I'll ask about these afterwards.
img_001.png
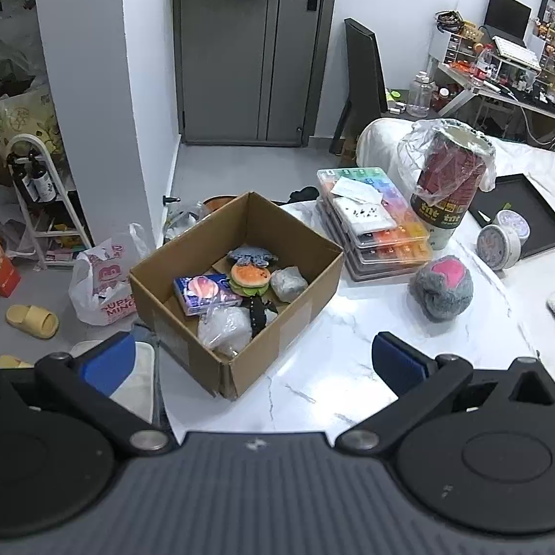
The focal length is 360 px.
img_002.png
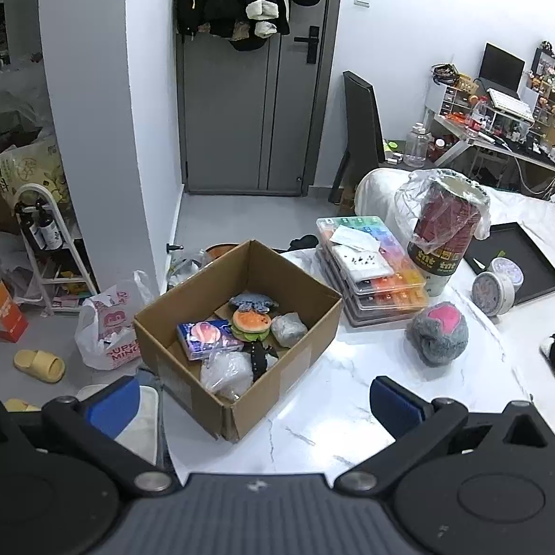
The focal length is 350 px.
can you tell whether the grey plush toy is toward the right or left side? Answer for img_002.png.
right
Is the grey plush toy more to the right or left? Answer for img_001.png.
right
